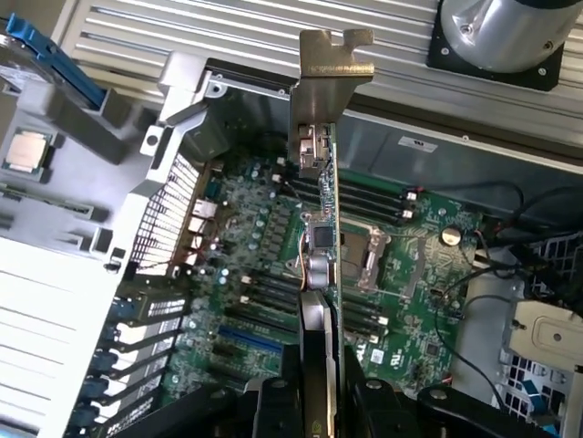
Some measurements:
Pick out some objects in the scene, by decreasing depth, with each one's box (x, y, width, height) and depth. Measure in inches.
1. silver metal cylinder: [441, 0, 142, 73]; 15.9 in
2. green motherboard: [163, 158, 319, 244]; 15.4 in
3. blue plastic clamp: [6, 14, 100, 95]; 12.9 in

